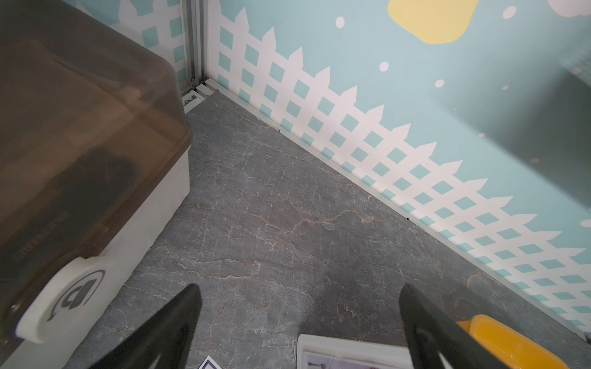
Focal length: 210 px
- checking depth order, the spot at <162, 277> or the spot at <427, 101> nearer the camera?
- the spot at <162, 277>
- The spot at <315, 67> further away than the spot at <80, 240>?
- yep
- In terms of distance from the camera, does the spot at <505, 316> exceed the spot at <64, 76>?
- yep
- Please tell me the depth of the spot at <264, 227> as seen from the camera. No need to be exact.
- 36 centimeters
- dist the spot at <80, 240> to the spot at <427, 101>? No need to be exact.
- 46 centimeters
